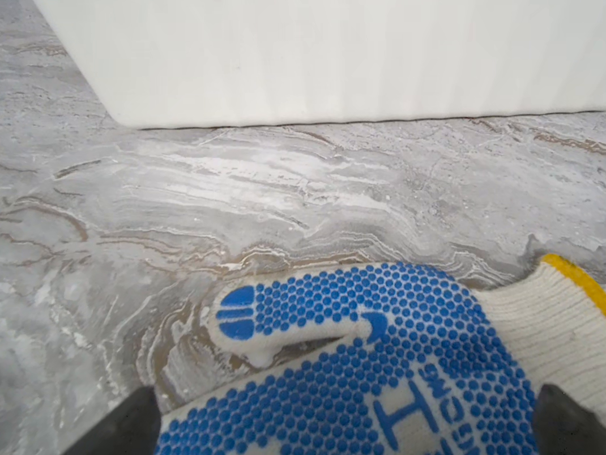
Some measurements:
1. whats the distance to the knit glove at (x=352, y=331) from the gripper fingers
59 mm
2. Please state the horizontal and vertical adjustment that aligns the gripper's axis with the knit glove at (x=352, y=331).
1 mm left, 27 mm down
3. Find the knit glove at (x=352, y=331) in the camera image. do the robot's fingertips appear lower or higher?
lower
